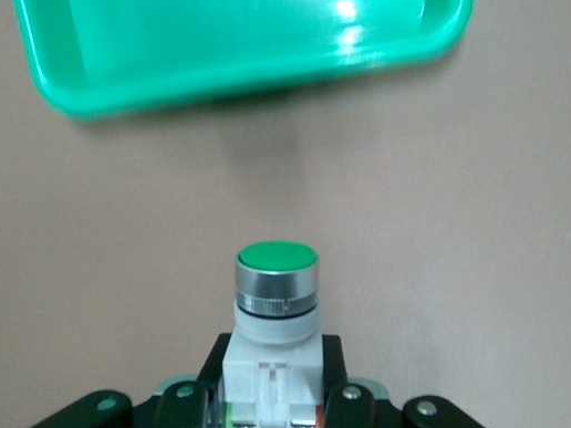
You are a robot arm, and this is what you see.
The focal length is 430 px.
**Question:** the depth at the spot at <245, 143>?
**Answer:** Roughly 27.1 cm

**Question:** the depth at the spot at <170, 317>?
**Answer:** Roughly 30.1 cm

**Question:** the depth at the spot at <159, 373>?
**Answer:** Roughly 31.1 cm

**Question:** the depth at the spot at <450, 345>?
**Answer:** Roughly 27.5 cm

